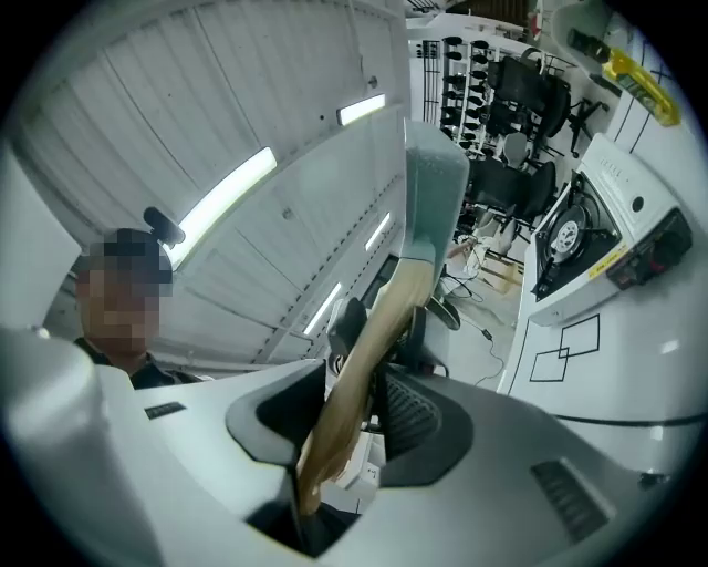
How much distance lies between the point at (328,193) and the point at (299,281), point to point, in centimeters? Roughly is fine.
152cm
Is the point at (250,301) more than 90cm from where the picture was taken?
Yes
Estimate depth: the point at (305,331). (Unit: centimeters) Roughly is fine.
309cm
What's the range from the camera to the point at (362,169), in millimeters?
2785mm
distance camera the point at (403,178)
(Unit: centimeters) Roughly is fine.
424cm
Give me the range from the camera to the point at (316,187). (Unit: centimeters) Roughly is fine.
214cm
